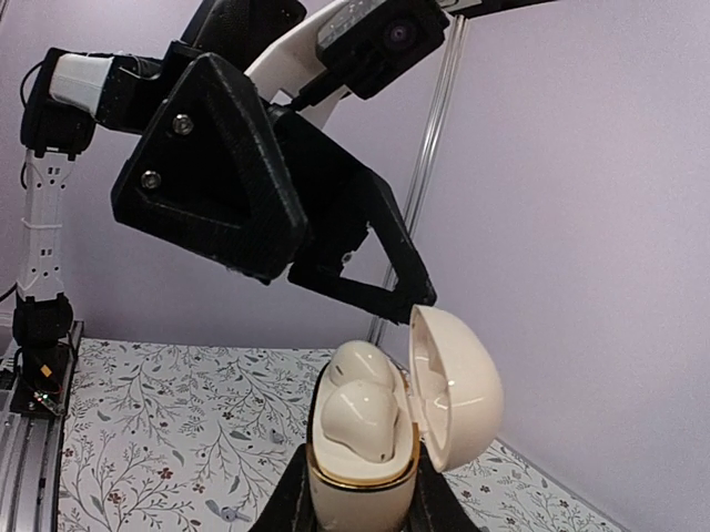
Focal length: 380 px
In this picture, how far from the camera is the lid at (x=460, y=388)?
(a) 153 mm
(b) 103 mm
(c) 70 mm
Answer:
c
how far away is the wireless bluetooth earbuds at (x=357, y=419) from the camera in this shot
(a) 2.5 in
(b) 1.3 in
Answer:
a
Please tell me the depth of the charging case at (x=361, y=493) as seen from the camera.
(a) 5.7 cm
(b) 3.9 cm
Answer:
a
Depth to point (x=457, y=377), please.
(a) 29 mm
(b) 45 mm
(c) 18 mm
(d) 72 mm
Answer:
d
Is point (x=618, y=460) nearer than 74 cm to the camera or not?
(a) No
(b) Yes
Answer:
b
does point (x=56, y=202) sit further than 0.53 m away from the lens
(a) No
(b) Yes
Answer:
a
